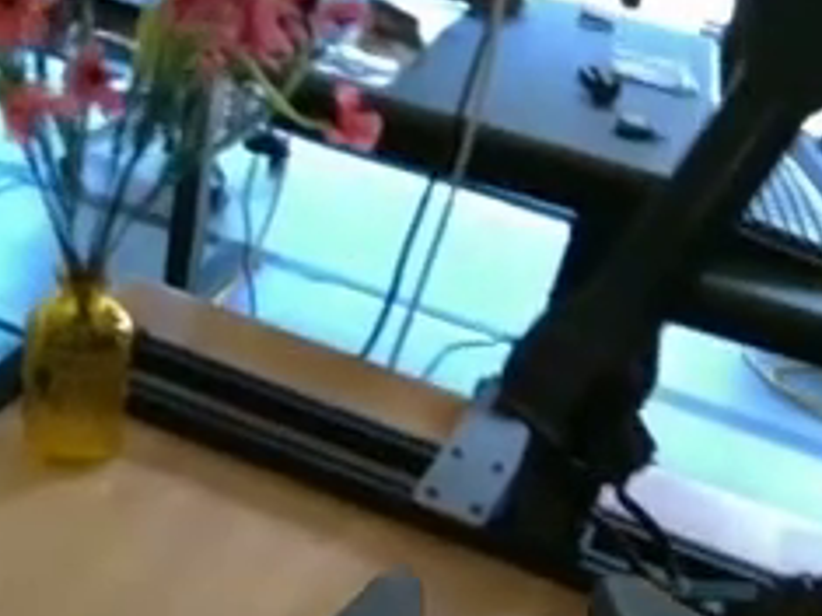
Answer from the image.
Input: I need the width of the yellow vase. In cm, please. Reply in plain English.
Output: Maybe 6.7 cm.
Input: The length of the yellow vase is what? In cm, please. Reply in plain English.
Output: It's 12.6 cm long.
